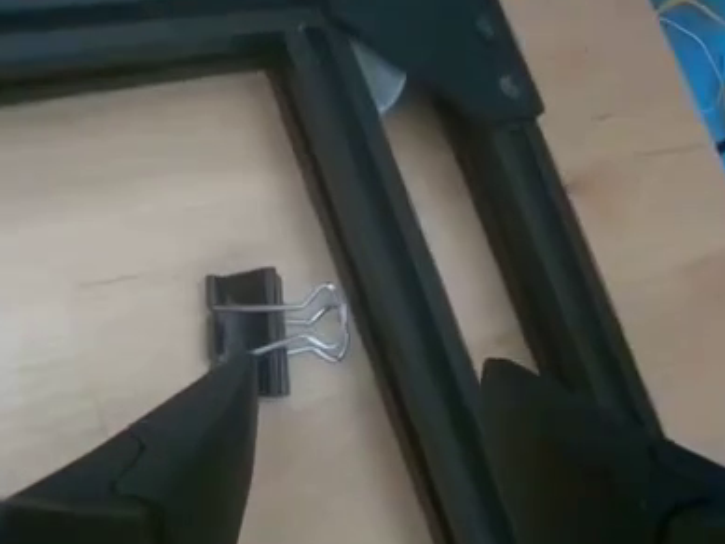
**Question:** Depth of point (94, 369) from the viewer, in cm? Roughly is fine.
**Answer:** Roughly 14 centimetres

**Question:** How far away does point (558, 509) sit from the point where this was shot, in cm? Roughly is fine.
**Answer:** Roughly 8 centimetres

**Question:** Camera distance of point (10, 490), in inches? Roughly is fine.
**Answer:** Roughly 5 inches

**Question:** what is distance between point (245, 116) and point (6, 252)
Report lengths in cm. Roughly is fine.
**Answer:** Roughly 7 centimetres

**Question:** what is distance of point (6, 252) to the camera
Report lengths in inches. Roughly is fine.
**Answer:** Roughly 5 inches

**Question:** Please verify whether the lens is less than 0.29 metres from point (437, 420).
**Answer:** Yes

